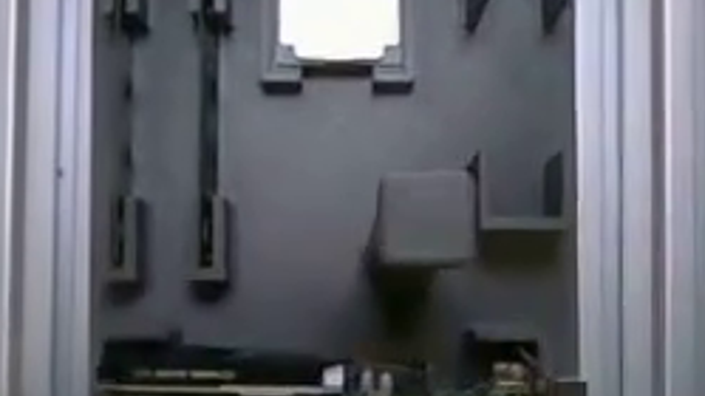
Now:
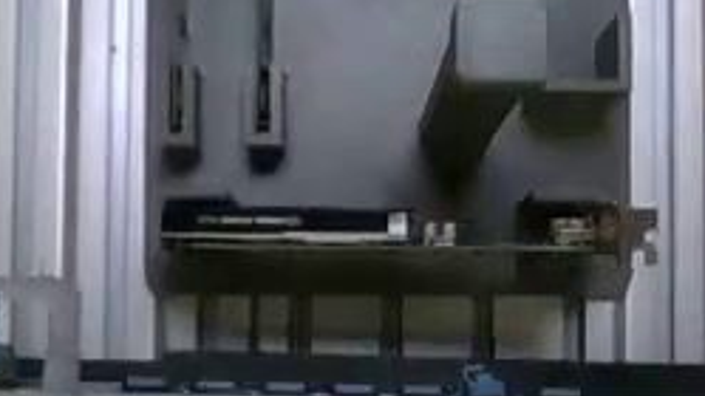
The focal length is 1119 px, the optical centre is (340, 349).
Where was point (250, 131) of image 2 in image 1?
[194, 265]
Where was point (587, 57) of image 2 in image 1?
[534, 185]
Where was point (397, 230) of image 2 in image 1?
[333, 382]
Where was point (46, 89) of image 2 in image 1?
out of view
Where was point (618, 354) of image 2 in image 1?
out of view
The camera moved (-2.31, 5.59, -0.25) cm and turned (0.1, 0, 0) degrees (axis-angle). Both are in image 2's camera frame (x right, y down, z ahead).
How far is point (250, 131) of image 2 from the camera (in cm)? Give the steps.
Same point in image 1: (194, 265)
Lens distortion: small
Corrected for the turn = (194, 265) rotated by (-0.1, 0, 0) degrees = (194, 267)
Parallax in y = 267 − 131 = 136 px
Pixels from centre = 267 − 349 = -82 px
Depth = (focal length × move down − pixels from centre × move ahead) ÷ parallax = (1119 × 5.59 − (-82) × (-0.25)) ÷ 136 = (6255.21 − 20.5) ÷ 136 = 6234.71 ÷ 136 = 45.8 cm
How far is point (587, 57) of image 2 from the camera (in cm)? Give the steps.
Same point in image 1: (534, 185)
Lens distortion: small
Corrected for the turn = (534, 185) rotated by (-0.1, 0, 0) degrees = (534, 187)
Parallax in y = 187 − 57 = 130 px
Pixels from centre = 187 − 349 = -162 px
Depth = (focal length × move down − pixels from centre × move ahead) ÷ parallax = (1119 × 5.59 − (-162) × (-0.25)) ÷ 130 = (6255.21 − 40.5) ÷ 130 = 6214.71 ÷ 130 = 47.8 cm
